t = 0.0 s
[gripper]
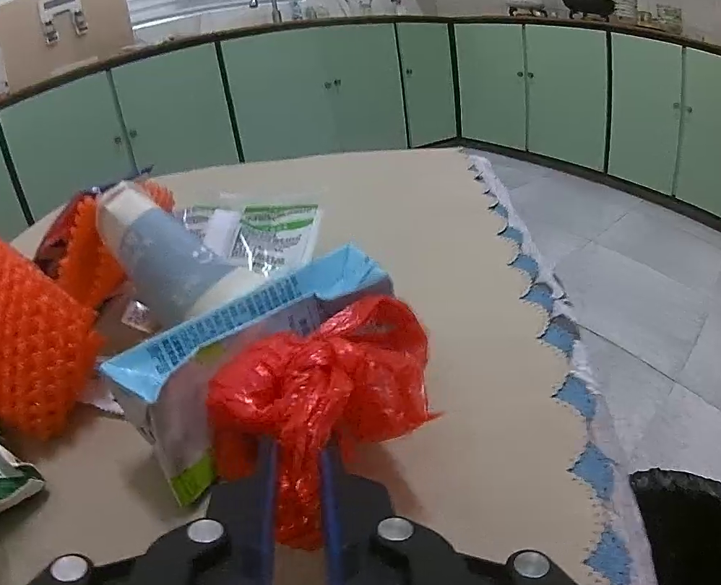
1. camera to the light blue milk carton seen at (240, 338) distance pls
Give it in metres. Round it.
0.15 m
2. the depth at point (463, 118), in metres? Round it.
2.43 m
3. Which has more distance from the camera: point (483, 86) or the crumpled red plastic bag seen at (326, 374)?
point (483, 86)
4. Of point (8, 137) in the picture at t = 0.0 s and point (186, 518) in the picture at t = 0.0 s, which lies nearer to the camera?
point (186, 518) in the picture at t = 0.0 s
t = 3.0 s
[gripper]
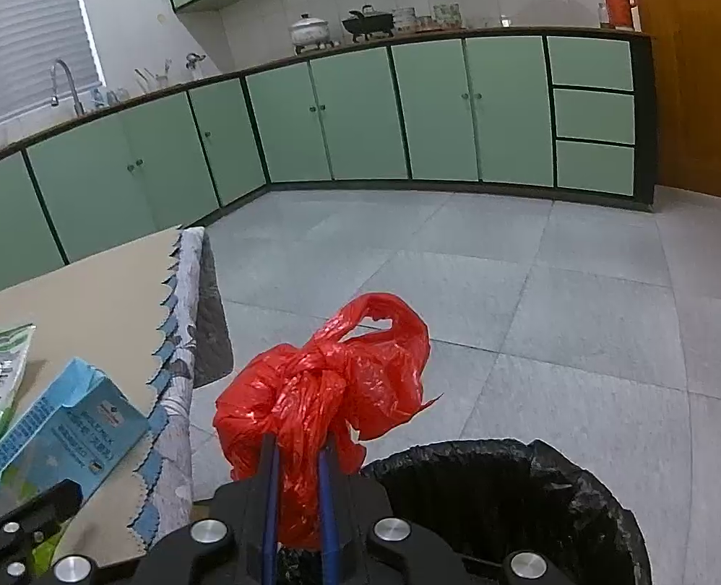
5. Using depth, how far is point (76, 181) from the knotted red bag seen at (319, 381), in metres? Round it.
1.93 m
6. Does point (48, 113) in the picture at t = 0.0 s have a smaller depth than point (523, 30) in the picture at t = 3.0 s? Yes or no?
yes
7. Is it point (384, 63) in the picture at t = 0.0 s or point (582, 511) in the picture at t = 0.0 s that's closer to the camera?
point (582, 511) in the picture at t = 0.0 s
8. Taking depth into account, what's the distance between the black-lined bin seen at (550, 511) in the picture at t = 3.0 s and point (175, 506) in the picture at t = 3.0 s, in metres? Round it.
0.36 m
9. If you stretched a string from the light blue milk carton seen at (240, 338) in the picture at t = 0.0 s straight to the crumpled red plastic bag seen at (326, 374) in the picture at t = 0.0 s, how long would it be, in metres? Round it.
0.04 m
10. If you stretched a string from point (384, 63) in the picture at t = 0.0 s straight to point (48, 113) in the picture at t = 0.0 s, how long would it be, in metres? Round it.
1.53 m
